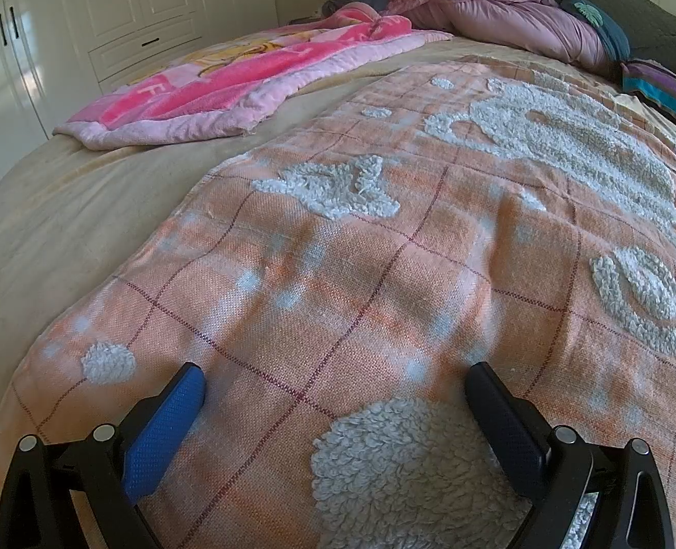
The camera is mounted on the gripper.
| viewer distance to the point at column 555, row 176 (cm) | 15.9 |
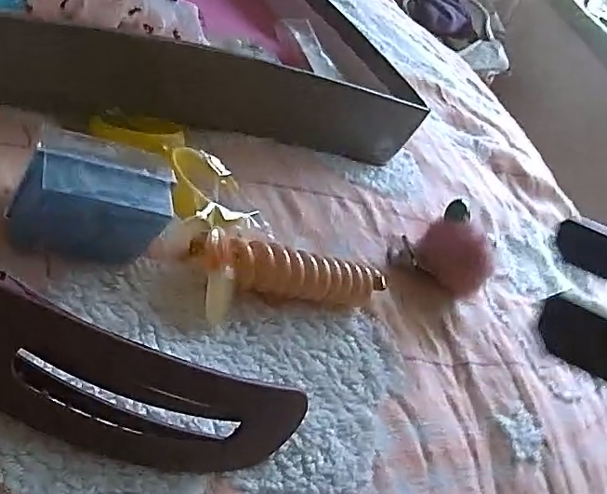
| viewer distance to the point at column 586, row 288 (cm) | 43.3 |
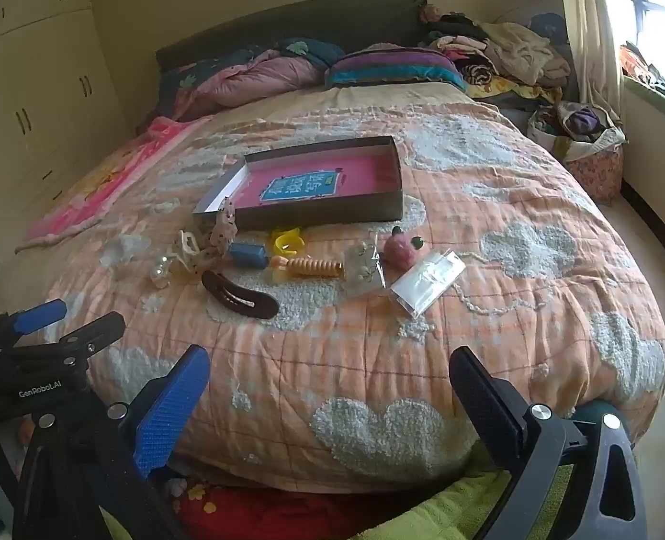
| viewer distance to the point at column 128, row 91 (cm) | 197.2 |
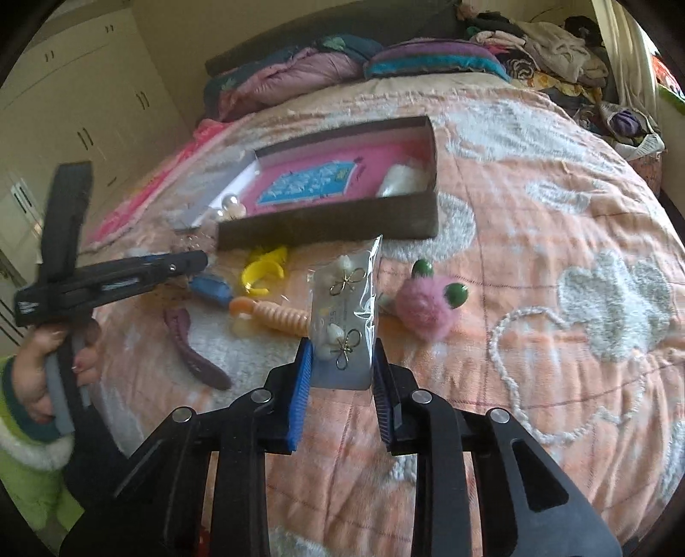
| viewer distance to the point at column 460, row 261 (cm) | 17.3 |
